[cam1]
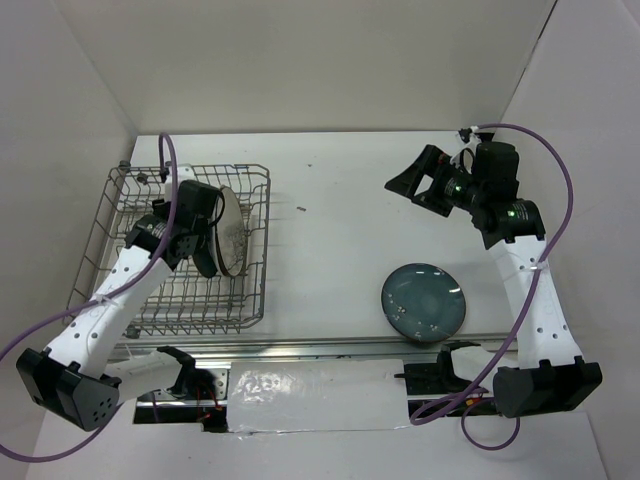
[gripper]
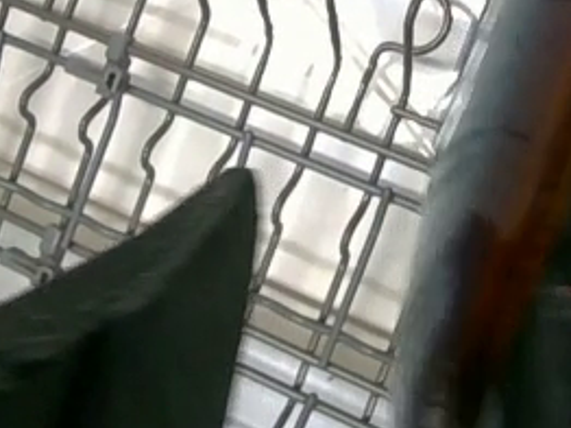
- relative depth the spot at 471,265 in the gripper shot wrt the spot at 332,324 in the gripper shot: -23.9 cm
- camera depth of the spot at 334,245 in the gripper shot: 34.0 cm
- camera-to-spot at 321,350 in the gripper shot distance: 34.2 cm
